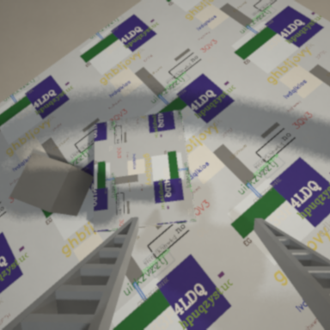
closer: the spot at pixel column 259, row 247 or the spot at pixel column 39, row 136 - the spot at pixel column 259, row 247
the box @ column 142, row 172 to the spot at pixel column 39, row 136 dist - 18 centimetres
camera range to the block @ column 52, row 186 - 24 centimetres
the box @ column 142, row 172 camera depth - 25 centimetres
